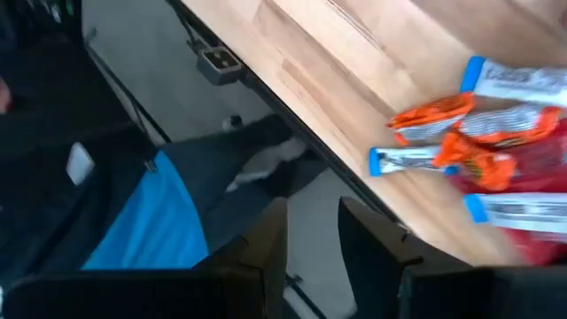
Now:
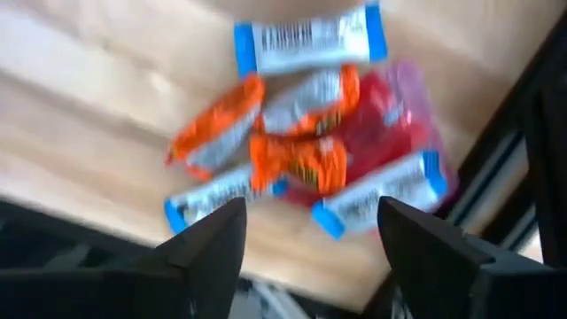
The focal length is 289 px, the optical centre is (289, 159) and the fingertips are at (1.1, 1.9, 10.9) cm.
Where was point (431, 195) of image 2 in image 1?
out of view
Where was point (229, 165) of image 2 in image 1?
[424, 143]
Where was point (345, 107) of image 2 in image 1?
[532, 137]
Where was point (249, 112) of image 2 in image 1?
[454, 117]
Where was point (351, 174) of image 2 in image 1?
[511, 184]
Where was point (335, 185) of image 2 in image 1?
[494, 186]
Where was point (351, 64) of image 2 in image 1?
[555, 108]
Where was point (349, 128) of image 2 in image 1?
[528, 152]
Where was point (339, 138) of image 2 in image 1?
[515, 156]
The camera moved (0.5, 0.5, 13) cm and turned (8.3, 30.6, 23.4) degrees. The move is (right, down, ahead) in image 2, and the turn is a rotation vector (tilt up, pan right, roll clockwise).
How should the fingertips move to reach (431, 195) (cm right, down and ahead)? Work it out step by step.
Same point in image 1: out of view, so can't triangulate
Depth ≈ 19.0 cm
Right of the camera = (x − centre x) × depth ÷ focal length = (431 − 289) × 19.0 ÷ 289 = 9.3 cm
Down from the camera = (y − centre y) × depth ÷ focal length = (195 − 159) × 19.0 ÷ 289 = 2.4 cm
From the fingertips = (right, down, depth) − fingertips = (9.3, 2.4, 19.0) − (1.1, 1.9, 10.9) = (8.2, 0.5, 8.1) cm
Between the fingers? no
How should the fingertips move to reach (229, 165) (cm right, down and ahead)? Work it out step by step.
Same point in image 1: (424, 143)
Lens distortion: small
With the camera's turn undone = (424, 143) rotated by (-8.3, -30.6, -23.4) degrees = (257, 167)
Parallax in x = 257 − 229 = 28 px
Pixels from centre = 257 − 289 = -32 px
Depth = (focal length × move right − pixels from centre × move ahead) ÷ parallax = (289 × 0.5 − (-32) × 13) ÷ 28 = (144.5 − (-416)) ÷ 28 = 560.5 ÷ 28 = 20.0 cm
Right of the camera = (x − centre x) × depth ÷ focal length = (229 − 289) × 20.0 ÷ 289 = -4.2 cm
Down from the camera = (y − centre y) × depth ÷ focal length = (165 − 159) × 20.0 ÷ 289 = 0.4 cm
From the fingertips = (right, down, depth) − fingertips = (-4.2, 0.4, 20.0) − (1.1, 1.9, 10.9) = (-5.3, -1.5, 9.1) cm
Between the fingers? no
